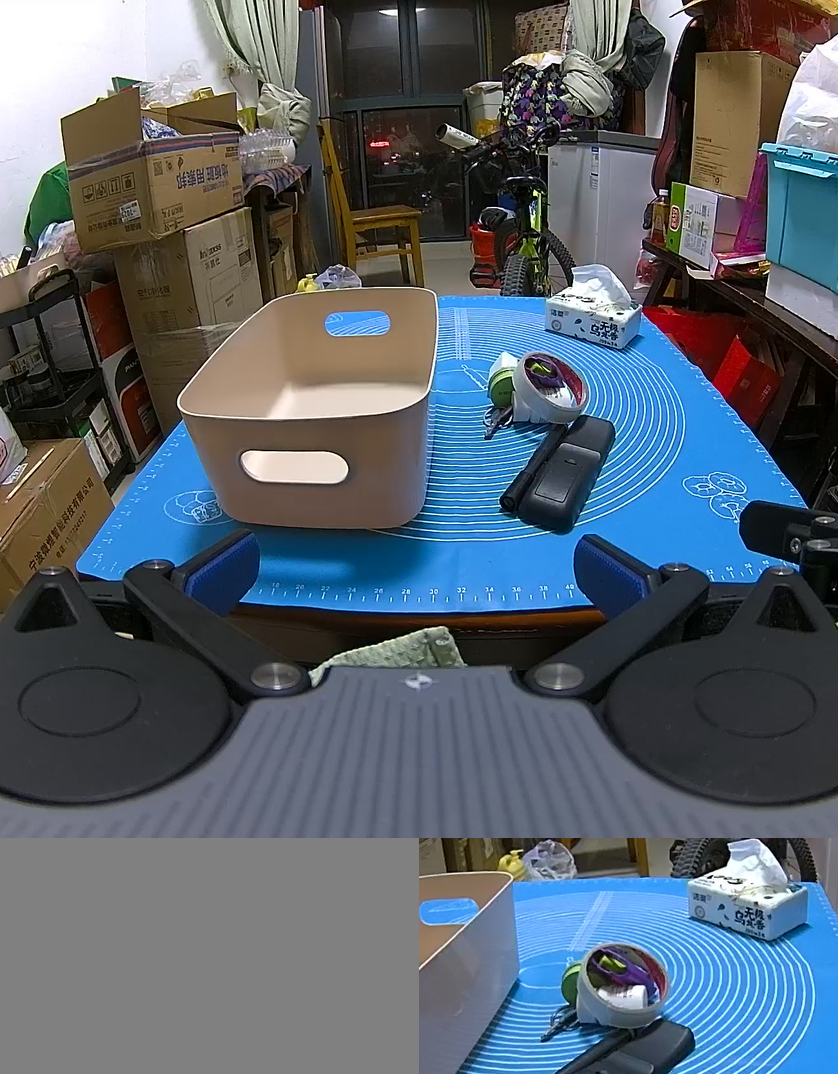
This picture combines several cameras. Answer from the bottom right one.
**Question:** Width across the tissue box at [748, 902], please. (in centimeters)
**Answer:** It's about 10.8 cm across.

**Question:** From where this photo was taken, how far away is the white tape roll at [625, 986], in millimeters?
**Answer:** It's roughly 484 mm from the lens.

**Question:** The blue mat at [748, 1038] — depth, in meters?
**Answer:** About 0.470 m from the camera.

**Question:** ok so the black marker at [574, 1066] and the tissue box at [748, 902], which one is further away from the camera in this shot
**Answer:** The tissue box.

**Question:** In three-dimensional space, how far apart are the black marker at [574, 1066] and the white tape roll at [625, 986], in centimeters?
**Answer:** My estimate is 9.5 cm.

